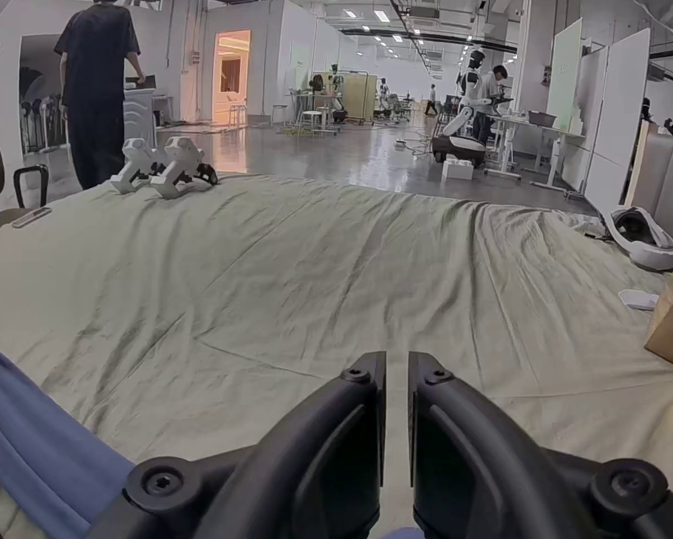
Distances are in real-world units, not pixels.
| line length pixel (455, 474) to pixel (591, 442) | 12.9 in |
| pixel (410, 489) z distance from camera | 9.5 in |
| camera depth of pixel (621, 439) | 9.0 in |
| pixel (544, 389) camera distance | 12.6 in |
